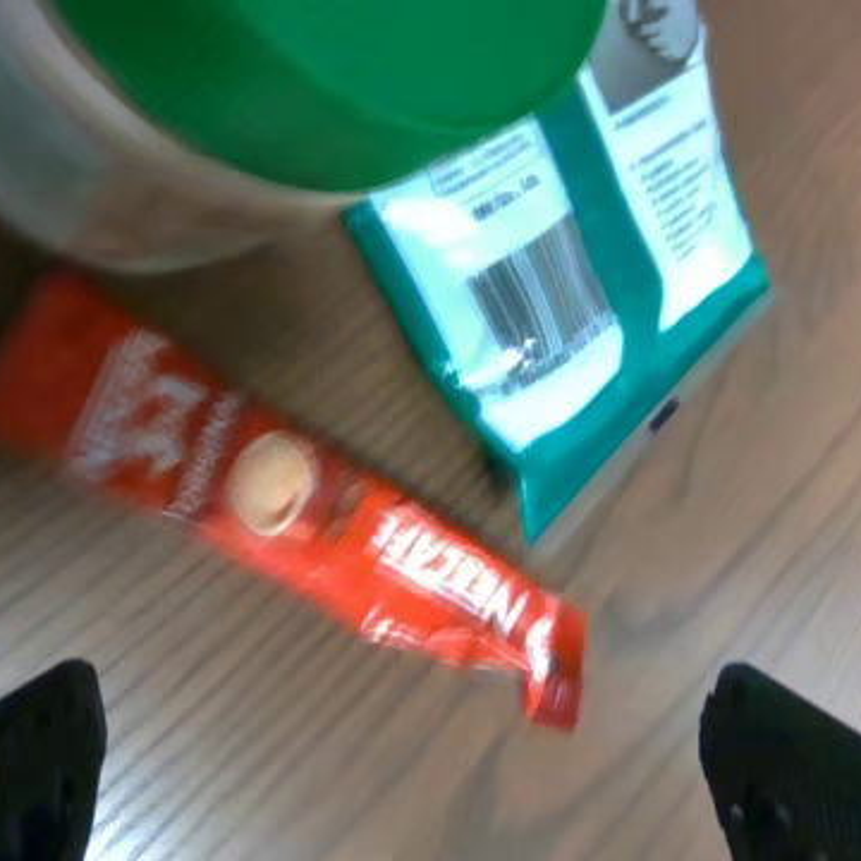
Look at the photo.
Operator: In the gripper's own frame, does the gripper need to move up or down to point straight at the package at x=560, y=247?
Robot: up
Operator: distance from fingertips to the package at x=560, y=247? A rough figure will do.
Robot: around 0.13 metres
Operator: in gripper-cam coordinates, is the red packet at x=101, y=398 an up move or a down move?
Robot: up
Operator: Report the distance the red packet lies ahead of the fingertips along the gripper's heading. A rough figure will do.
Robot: around 0.05 metres
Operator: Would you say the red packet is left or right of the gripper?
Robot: left
